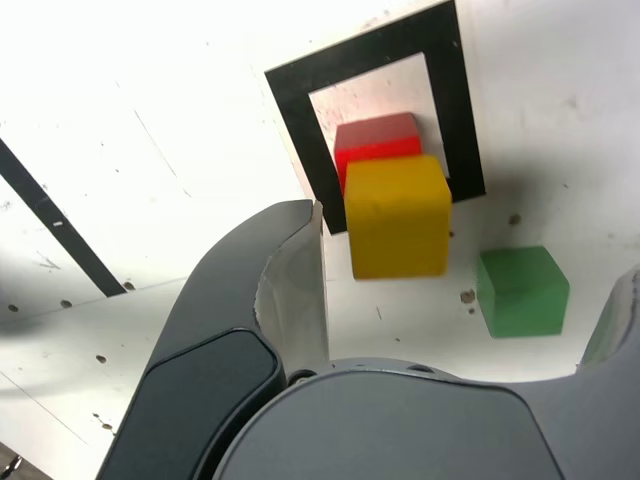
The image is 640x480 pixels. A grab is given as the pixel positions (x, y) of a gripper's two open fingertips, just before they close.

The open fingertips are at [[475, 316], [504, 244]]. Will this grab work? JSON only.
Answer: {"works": true}

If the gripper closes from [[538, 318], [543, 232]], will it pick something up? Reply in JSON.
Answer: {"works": true}

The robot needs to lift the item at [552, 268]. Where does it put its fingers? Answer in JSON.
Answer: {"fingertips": [[478, 324], [563, 235]]}

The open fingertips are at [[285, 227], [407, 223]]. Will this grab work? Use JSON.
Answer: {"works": false, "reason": "finger_hits_object"}

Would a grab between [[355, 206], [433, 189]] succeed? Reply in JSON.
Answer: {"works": false, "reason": "too_narrow"}

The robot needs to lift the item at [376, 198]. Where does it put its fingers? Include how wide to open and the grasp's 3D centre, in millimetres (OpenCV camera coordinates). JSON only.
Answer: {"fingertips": [[325, 207], [465, 188]], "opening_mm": 65, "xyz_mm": [36, -20, 182]}

